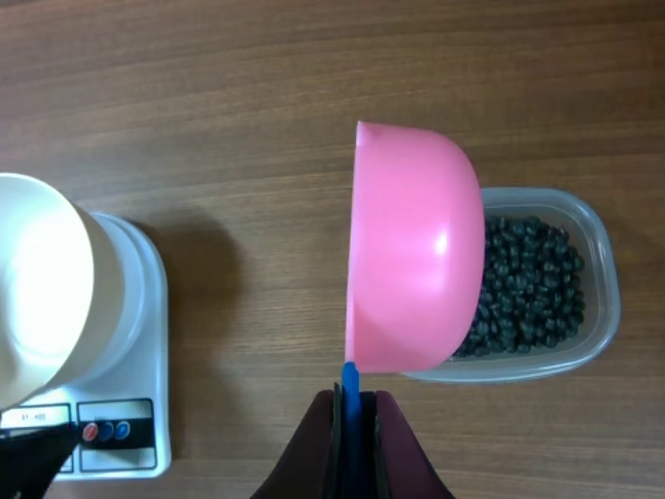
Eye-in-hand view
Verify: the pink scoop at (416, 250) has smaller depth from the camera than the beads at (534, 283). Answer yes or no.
yes
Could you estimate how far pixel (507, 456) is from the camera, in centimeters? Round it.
33 cm
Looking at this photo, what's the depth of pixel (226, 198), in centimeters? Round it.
41 cm
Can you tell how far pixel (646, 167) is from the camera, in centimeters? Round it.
34 cm
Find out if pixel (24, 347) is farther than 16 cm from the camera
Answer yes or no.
yes
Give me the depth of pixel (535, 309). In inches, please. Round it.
11 in
